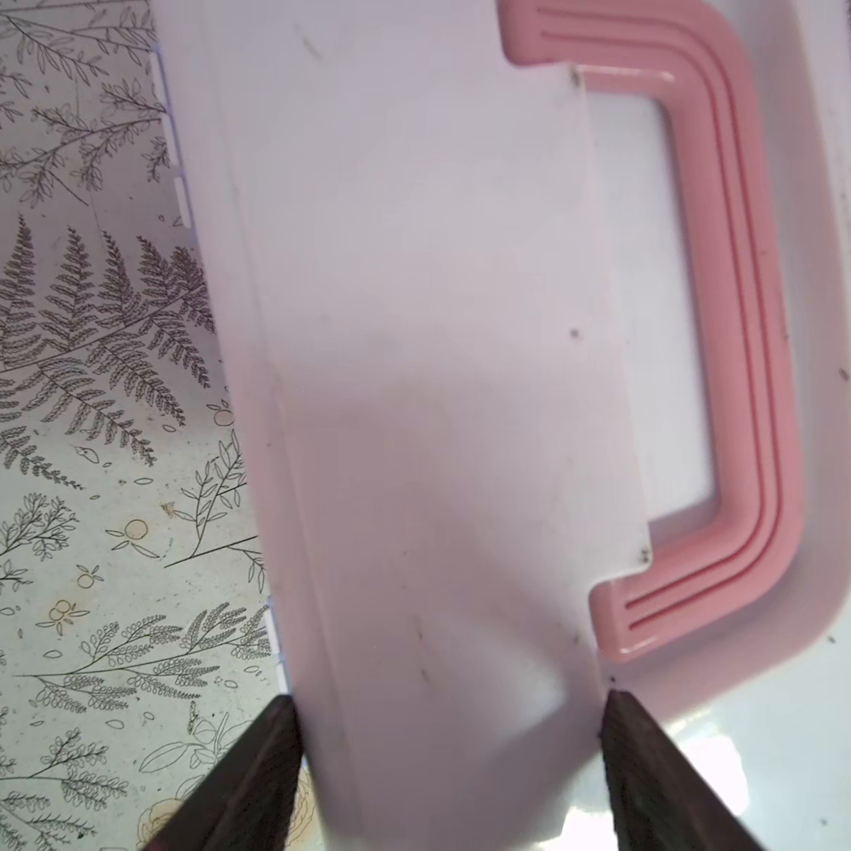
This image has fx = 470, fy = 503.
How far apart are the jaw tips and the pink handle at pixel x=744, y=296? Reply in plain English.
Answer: The pink handle at pixel x=744, y=296 is 10.3 cm away.
